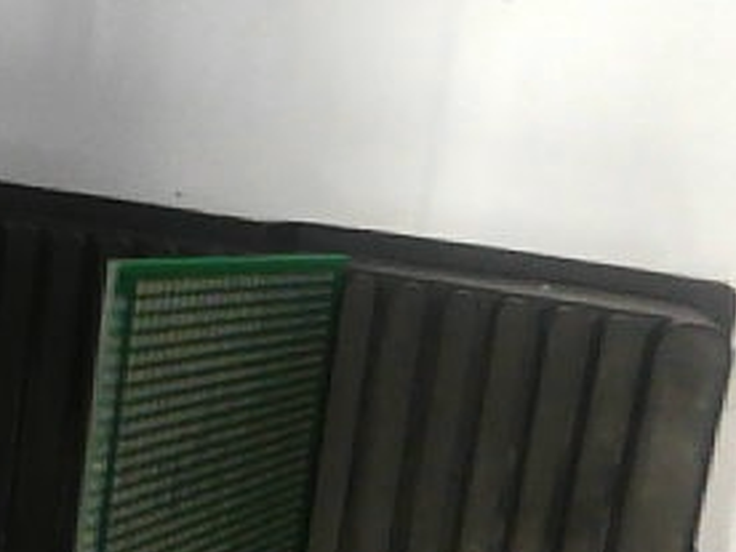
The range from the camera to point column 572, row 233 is 27.9 cm.
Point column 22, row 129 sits 28.5 cm from the camera.
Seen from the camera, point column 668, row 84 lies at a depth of 27.9 cm.
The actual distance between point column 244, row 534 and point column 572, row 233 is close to 9.8 cm.
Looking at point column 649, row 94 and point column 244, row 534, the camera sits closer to point column 244, row 534.
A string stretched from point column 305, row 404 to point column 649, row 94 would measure 9.8 cm.
